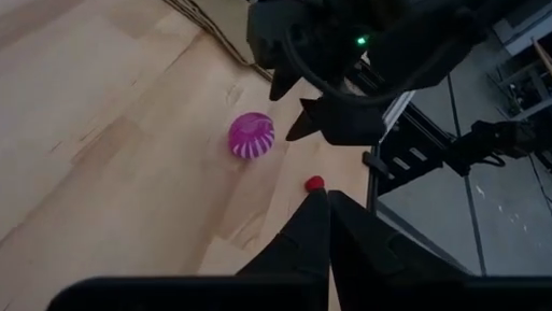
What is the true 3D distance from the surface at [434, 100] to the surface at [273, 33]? About 375.2 centimetres, straight-line.
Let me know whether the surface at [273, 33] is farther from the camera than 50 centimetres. No
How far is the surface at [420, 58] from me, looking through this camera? Estimated at 22.3 centimetres.
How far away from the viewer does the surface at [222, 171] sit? Estimated at 39.6 centimetres.
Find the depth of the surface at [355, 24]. Roughly 27.7 centimetres from the viewpoint.
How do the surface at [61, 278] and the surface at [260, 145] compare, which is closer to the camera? The surface at [61, 278] is in front.
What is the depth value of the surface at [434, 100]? I'd say 358.8 centimetres.
